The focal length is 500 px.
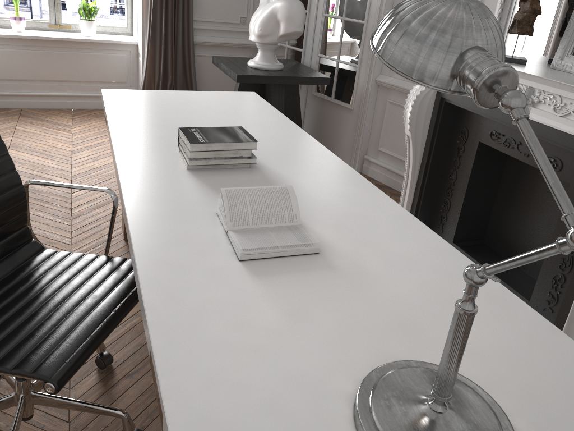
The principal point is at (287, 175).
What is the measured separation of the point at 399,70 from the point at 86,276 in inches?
45.7

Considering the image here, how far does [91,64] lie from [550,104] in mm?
4114

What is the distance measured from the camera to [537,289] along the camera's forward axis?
2.48 metres

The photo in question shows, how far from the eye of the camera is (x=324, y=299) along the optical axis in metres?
1.16

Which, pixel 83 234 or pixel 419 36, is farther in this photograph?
pixel 83 234

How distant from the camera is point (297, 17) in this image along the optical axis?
357 cm

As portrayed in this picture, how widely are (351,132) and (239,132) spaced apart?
228cm

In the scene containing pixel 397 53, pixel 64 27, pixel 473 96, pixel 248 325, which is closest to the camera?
pixel 473 96

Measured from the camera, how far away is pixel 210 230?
4.62 ft

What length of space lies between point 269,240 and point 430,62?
2.39 feet

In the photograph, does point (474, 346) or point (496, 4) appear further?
point (496, 4)

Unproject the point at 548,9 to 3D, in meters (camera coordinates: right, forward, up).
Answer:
(1.40, 2.65, 0.89)

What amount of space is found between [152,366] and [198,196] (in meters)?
0.71

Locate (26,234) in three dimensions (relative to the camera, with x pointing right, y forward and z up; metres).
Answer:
(-0.86, 1.63, -0.19)

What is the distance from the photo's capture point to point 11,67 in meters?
4.59

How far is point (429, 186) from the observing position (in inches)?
122

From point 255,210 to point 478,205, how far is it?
6.61 ft

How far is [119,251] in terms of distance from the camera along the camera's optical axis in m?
2.63

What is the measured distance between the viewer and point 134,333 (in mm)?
2061

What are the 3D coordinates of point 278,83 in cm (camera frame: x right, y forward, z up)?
(-6, 370, 68)

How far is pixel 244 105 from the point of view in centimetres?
275

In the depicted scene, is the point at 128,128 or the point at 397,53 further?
the point at 128,128

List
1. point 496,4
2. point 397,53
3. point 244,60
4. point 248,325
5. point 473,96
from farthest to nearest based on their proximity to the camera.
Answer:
point 244,60 → point 496,4 → point 248,325 → point 397,53 → point 473,96
